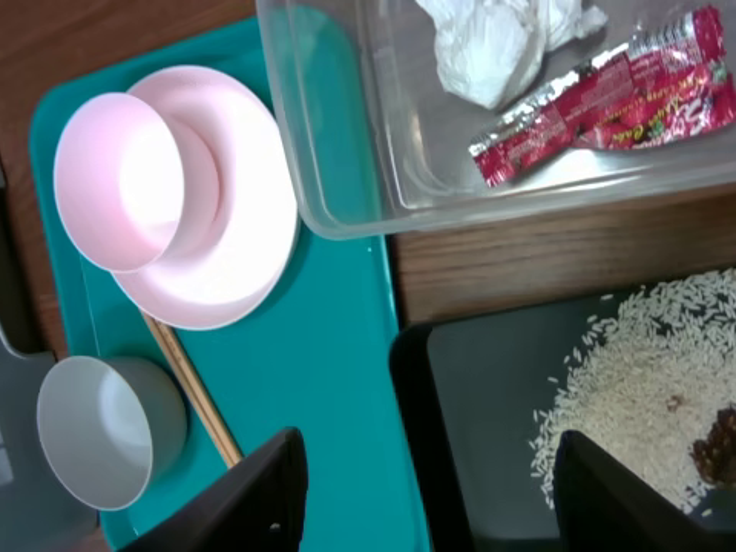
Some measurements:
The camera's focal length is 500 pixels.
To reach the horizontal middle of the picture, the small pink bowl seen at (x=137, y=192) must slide right.
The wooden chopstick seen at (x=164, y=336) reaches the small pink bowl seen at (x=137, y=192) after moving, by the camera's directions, 1.6 centimetres to the left, 11.3 centimetres up and 1.1 centimetres back.
